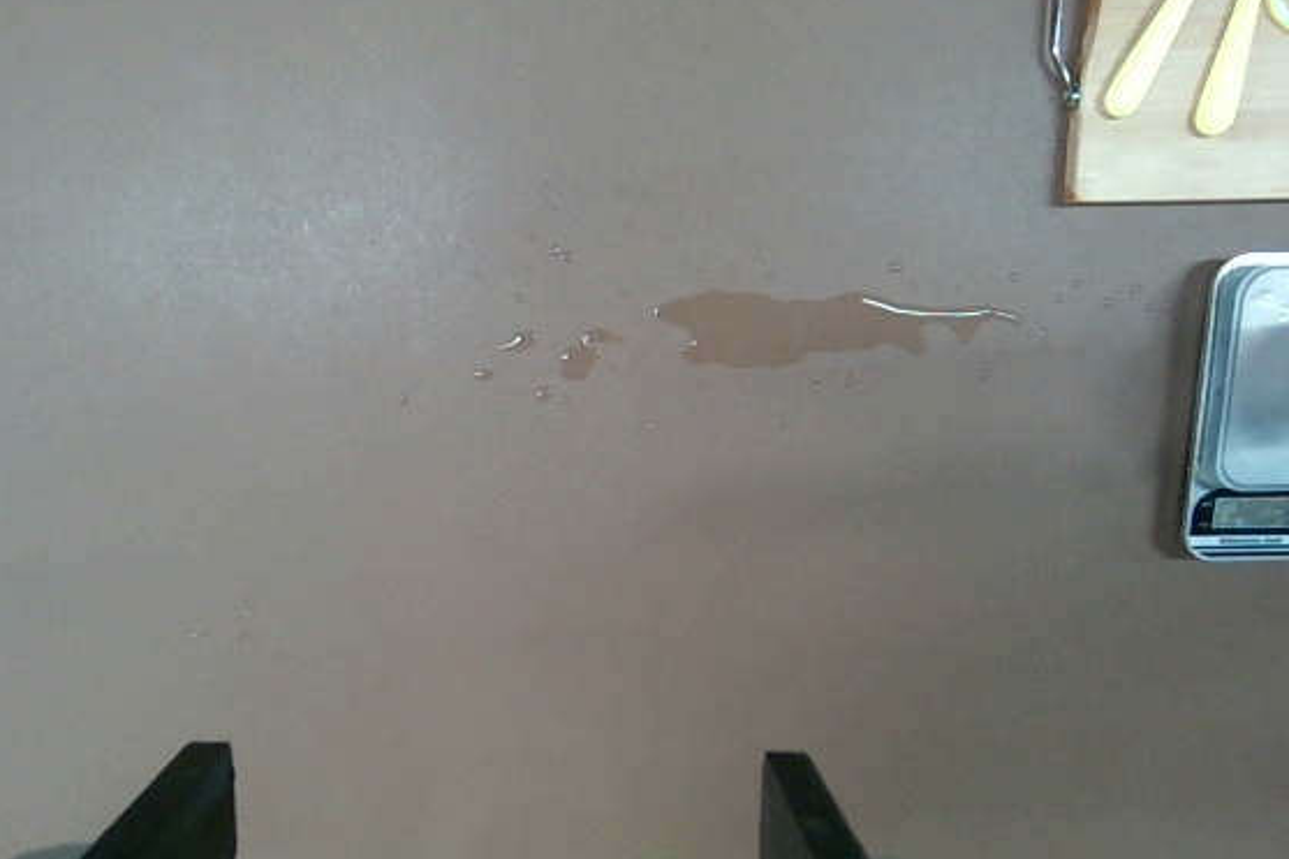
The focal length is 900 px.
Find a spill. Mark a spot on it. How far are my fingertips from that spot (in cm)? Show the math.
Where the fingertips would meet: pixel (499, 800), depth ~ 16.4 cm
Spill: pixel (827, 320), depth ~ 59.8 cm
Ahead = object depth - fingertip depth = 59.8 - 16.4 = 43.4 cm
Right of the fingertips ~ 19.1 cm
Down from the fingertips ~ -15.6 cm
Straight-line distance = sqrt(ahead**2 + right**2 + down**2) = sqrt(43.4**2 + 19.1**2 + (-15.6)**2) = 49.9 cm
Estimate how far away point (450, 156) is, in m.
0.583
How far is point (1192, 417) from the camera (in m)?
0.587
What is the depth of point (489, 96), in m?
0.574
